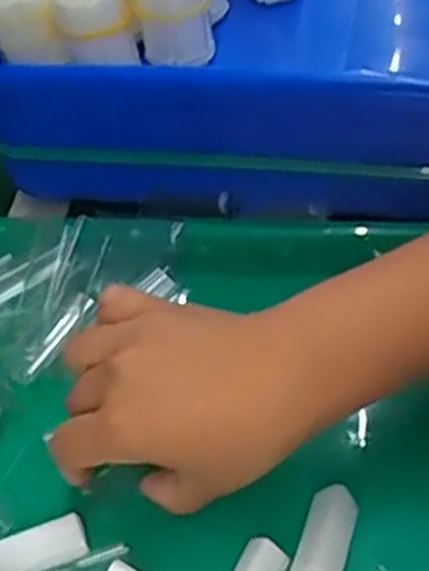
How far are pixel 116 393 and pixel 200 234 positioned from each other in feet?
0.502

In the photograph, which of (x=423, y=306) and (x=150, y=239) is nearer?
(x=423, y=306)

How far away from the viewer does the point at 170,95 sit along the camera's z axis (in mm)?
441

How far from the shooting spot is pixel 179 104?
444 mm

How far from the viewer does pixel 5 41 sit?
0.455m

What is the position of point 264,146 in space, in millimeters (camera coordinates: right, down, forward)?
(27, -75, 450)

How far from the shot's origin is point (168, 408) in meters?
0.338

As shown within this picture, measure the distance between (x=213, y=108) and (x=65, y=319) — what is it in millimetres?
135

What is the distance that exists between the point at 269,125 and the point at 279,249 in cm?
7.1

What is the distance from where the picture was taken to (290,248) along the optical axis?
1.545 feet

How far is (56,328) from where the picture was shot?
0.442m

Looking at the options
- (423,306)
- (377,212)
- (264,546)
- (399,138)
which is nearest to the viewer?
(423,306)

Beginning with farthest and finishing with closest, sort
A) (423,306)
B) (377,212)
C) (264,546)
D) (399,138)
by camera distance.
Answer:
(377,212)
(399,138)
(264,546)
(423,306)

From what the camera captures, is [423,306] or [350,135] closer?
[423,306]

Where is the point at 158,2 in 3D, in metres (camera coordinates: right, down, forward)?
(-0.029, -0.148, 0.439)

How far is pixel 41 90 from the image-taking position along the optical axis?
459 mm

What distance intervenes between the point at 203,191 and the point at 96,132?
68mm

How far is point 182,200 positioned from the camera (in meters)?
0.492

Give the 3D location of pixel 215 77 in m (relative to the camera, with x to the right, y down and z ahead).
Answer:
(0.000, -0.106, 0.428)

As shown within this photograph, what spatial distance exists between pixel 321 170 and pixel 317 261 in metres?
0.052

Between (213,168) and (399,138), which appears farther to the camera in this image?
(213,168)

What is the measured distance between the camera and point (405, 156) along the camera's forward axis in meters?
0.431

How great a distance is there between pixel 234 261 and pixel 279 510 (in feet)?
0.474
